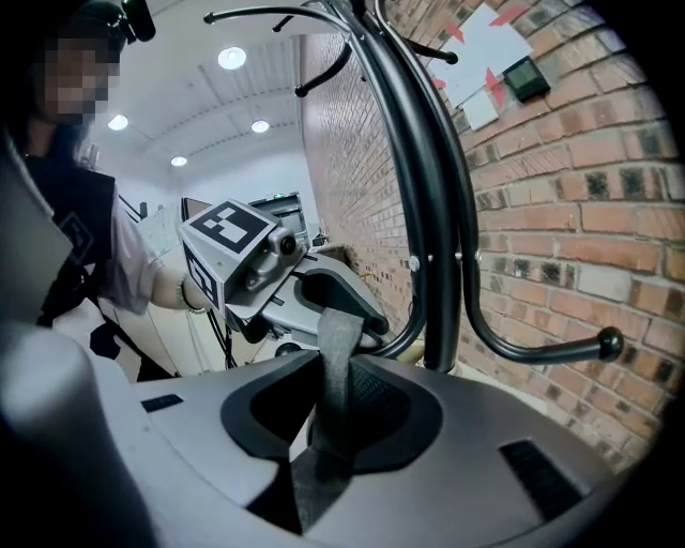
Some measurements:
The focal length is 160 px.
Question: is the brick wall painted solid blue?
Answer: no, it isn't

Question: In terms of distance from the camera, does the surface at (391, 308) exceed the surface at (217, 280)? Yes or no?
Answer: Yes.

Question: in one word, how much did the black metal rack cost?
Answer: unknown

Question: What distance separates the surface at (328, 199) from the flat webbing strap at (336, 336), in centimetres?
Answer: I get 267.7 centimeters.

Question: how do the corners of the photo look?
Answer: they're dark, with a black rounded border around the view.

